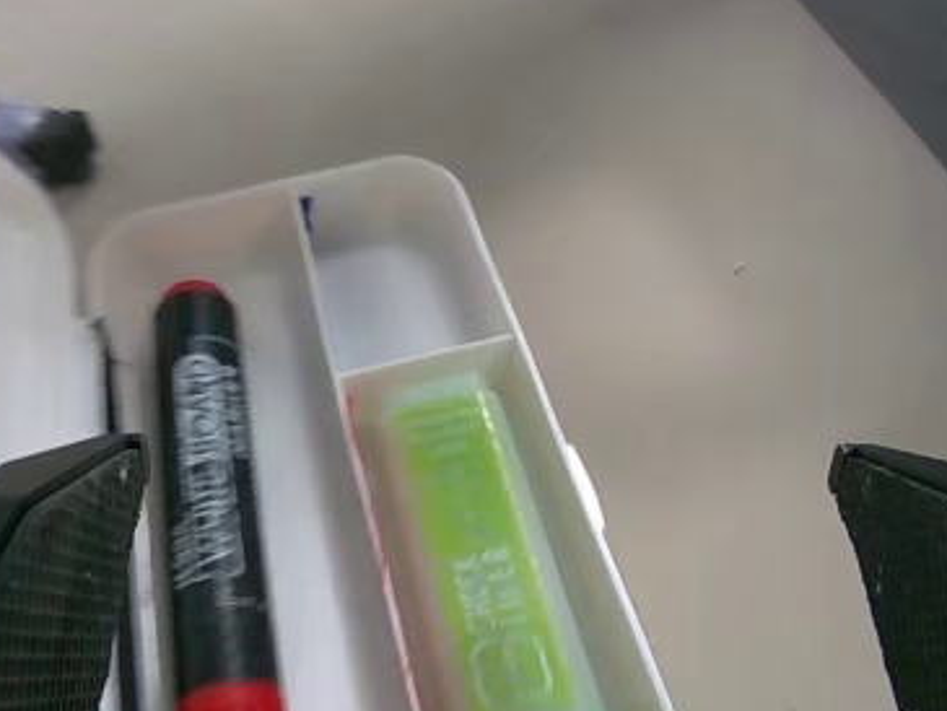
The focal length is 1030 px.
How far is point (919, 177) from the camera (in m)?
0.244
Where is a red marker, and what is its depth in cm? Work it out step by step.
Pixel: (229, 704)
Edges: (173, 603), (266, 595)
Size in pixels = √((266 - 173)² + (603 - 595)²) = 93 px
Physical size ≈ 1.5 cm
Distance from the camera = focal length × physical size / size in pixels = 1030 × 1.5 / 93 = 16.6 cm
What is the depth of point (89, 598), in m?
0.087
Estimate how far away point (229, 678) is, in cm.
15.8
